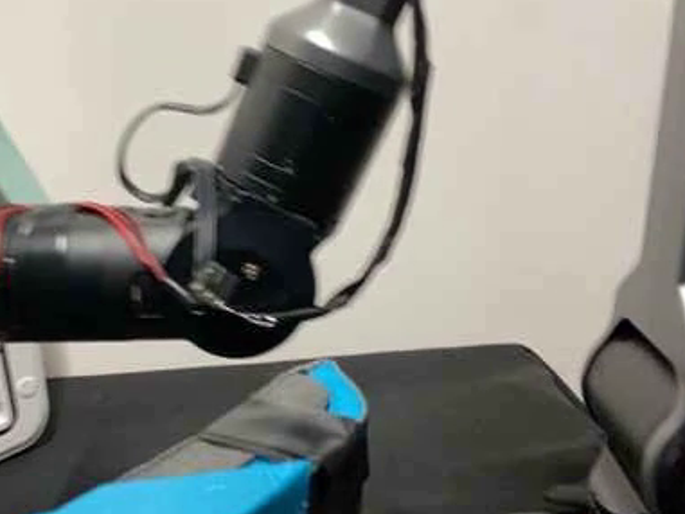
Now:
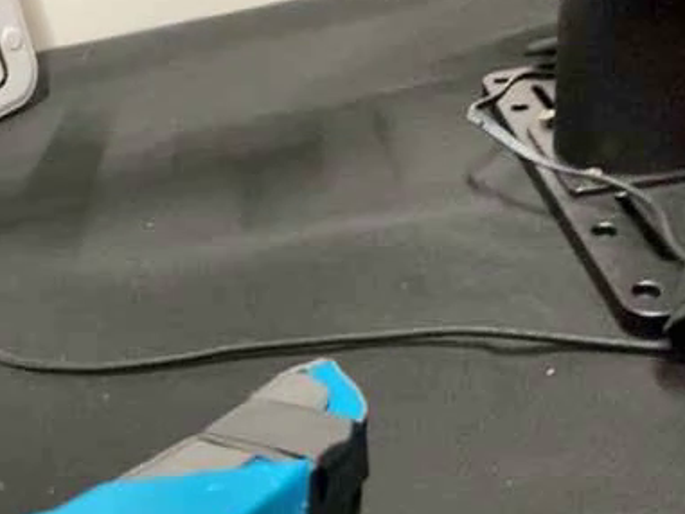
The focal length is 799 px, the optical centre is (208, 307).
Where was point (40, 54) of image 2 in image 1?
[54, 389]
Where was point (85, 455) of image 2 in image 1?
out of view
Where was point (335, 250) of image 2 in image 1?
out of view
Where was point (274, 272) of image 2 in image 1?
out of view
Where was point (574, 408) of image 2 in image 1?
out of view
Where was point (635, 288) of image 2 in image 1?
out of view
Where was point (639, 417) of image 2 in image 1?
out of view
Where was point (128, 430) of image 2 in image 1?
out of view
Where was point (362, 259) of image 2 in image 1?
out of view
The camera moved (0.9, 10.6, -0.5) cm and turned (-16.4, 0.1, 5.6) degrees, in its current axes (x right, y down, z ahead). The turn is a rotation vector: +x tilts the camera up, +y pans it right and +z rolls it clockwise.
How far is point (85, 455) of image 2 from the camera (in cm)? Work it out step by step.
Match in image 1: out of view, so can't triangulate
Depth by eye ≈ 29.6 cm
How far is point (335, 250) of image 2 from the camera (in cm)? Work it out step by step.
Match in image 1: out of view, so can't triangulate
Depth by eye ≈ 37.6 cm
